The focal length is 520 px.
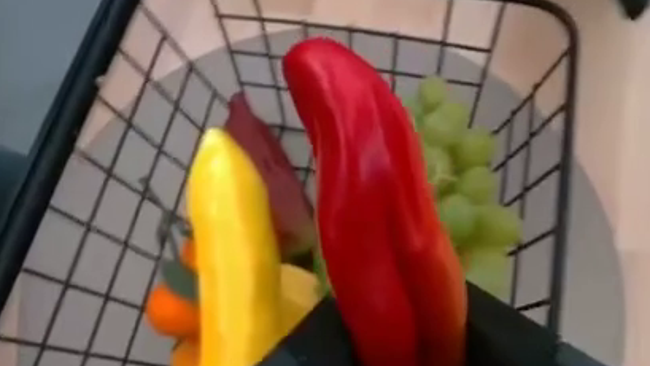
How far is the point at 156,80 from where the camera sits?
404 mm

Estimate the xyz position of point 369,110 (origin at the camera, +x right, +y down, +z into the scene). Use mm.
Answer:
(7, -11, 80)

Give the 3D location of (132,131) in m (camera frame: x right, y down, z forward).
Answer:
(-0.139, -0.037, 0.387)

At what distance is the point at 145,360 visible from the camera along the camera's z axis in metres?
0.32

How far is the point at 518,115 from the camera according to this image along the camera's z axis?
0.35 metres

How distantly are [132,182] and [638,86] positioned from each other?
1.187 feet

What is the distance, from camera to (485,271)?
0.21 metres

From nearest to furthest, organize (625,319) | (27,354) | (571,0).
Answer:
(625,319), (27,354), (571,0)

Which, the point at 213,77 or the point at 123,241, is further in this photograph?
the point at 213,77

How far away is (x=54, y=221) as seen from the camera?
36.8 cm

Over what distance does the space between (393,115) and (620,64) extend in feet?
1.15

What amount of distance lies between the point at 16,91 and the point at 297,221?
4.907 feet

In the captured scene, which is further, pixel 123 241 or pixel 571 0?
pixel 571 0

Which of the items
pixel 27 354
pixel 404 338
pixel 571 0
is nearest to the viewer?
pixel 404 338

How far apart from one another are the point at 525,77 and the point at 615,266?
0.477ft

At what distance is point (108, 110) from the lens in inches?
15.71

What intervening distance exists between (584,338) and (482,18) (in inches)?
9.49

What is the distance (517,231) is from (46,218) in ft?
1.03

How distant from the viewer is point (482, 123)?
35.4 centimetres

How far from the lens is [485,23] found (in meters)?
0.39

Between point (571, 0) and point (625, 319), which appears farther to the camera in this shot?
point (571, 0)

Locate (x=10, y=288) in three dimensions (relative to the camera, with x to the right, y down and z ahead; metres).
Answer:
(-0.209, 0.071, 0.353)

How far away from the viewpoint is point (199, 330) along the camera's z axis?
10.77 inches
